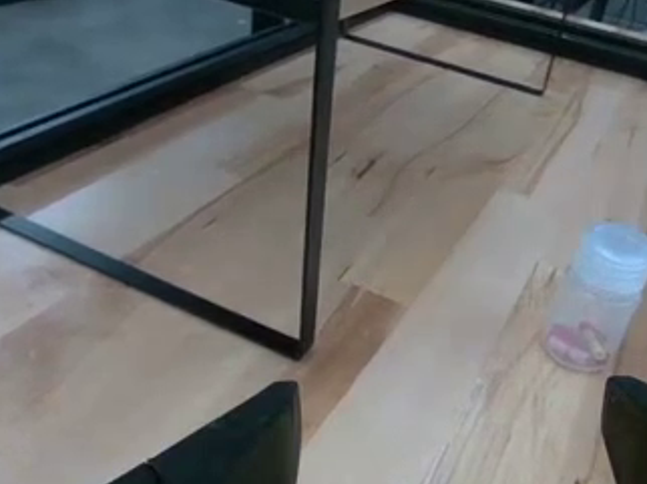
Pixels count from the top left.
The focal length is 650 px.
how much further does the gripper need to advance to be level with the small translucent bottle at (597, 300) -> Around 161 millimetres forward.
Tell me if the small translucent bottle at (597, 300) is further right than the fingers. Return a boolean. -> true
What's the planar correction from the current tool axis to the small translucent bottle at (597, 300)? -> Go 76 millimetres right and 40 millimetres down.
